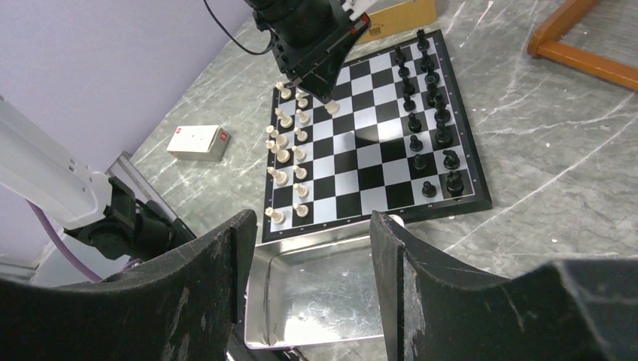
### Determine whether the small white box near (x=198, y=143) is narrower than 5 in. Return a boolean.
True

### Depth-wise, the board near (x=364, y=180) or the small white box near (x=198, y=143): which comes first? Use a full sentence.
Of the board near (x=364, y=180) and the small white box near (x=198, y=143), nearest the camera position is the board.

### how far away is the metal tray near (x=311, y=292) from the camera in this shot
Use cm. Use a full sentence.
The metal tray near (x=311, y=292) is at a depth of 39.0 cm.

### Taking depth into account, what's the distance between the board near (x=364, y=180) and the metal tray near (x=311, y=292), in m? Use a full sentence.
The Euclidean distance from the board near (x=364, y=180) to the metal tray near (x=311, y=292) measures 0.152 m.

